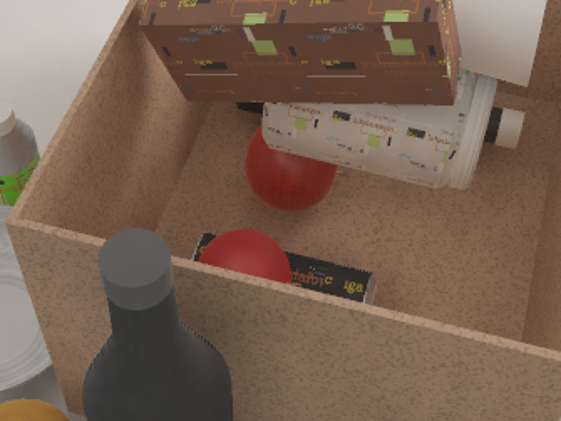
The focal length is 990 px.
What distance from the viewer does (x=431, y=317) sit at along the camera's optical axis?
742 mm

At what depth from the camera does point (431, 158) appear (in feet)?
2.19

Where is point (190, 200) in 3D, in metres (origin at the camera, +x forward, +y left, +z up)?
(0.807, 0.074, 0.008)

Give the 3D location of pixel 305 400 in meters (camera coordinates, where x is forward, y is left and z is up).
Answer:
(0.576, -0.015, -0.110)

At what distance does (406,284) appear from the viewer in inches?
29.92

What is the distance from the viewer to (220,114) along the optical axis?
0.87 m

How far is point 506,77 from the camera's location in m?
0.66

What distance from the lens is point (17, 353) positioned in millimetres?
715

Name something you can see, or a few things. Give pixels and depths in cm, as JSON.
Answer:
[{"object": "box", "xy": [308, 34], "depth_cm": 58.4}]

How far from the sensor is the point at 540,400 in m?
0.51

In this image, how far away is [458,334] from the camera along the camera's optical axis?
0.48 m
